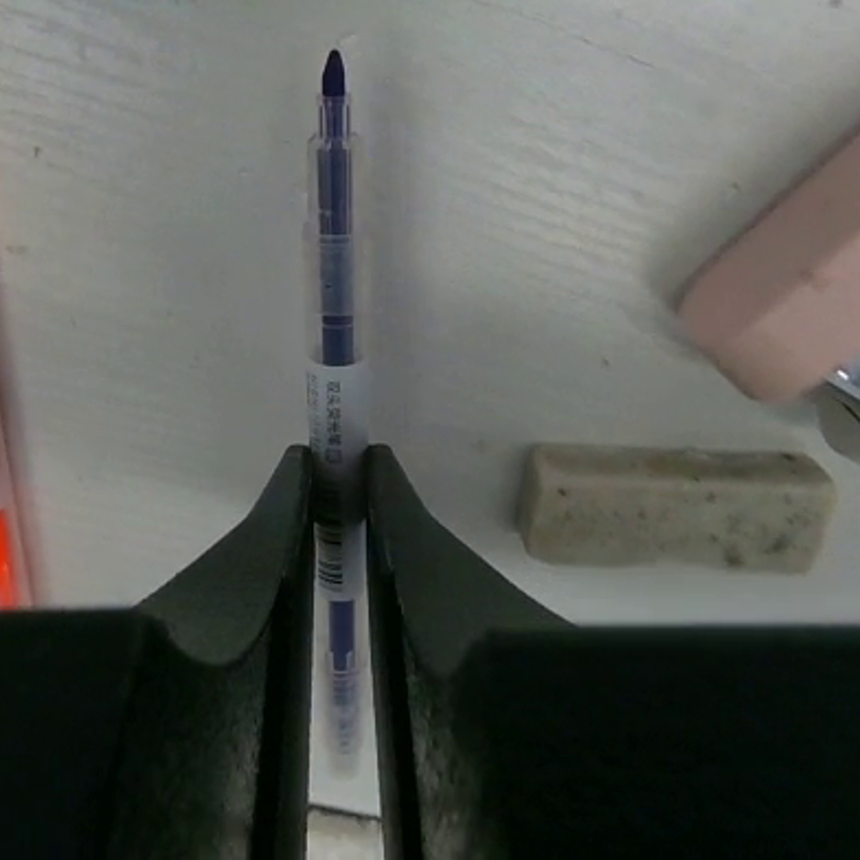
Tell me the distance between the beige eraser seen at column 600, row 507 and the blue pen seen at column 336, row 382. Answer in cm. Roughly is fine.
6 cm.
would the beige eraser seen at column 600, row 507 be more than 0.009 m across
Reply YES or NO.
YES.
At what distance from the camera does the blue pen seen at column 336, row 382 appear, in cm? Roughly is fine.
13 cm.
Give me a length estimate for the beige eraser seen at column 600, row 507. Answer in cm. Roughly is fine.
6 cm.
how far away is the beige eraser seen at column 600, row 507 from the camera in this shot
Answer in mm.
157 mm.
